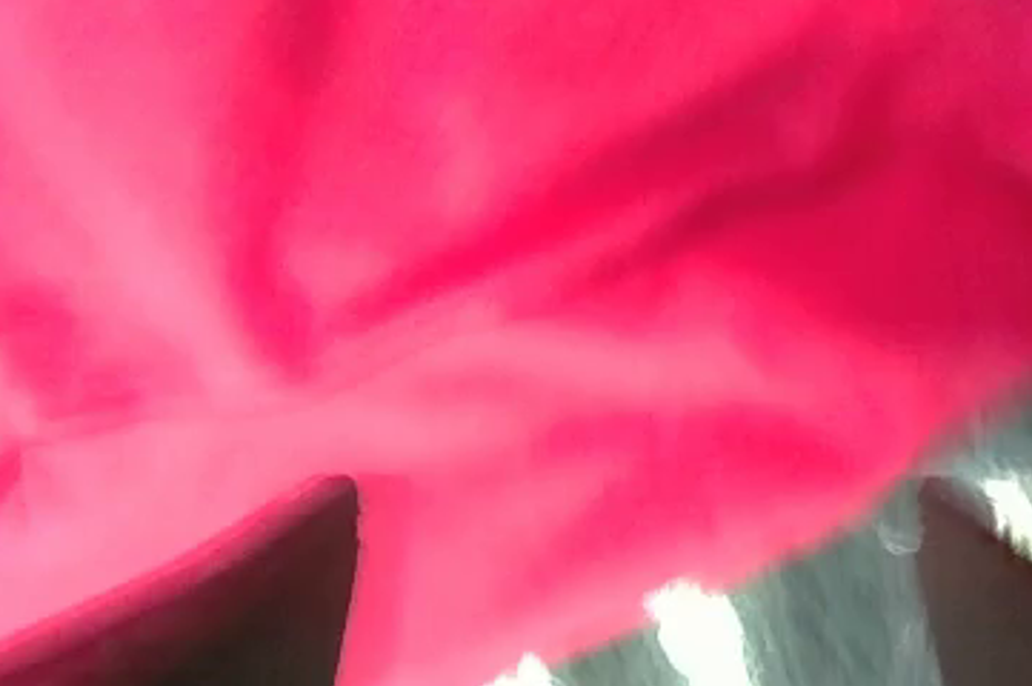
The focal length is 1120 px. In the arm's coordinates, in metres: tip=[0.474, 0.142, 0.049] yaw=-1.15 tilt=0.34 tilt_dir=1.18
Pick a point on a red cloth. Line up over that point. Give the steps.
Red cloth: at (564, 101)
Where the gripper would land: (668, 394)
Offset right in the image ≈ -0.014 m
Offset up in the image ≈ 0.045 m
Image right, in the arm's axes = (cos(yaw), sin(yaw)) = (cos(-1.15), sin(-1.15)) = (0.408, -0.913)
Image up, in the arm's axes = (-sin(yaw), cos(yaw)) = (0.913, 0.408)
Move = offset right × image right + offset up × image up = -0.014 × (0.408, -0.913) + 0.045 × (0.913, 0.408) = (0.035, 0.031) m
Goal = tip + move = (0.474, 0.142) + (0.035, 0.031) = (0.509, 0.173) m
Length of the move = √(0.035² + 0.031²) = 0.047 m
Lined up to begin with (within 0.02 m)? 0.047 ≥ 0.02, so no
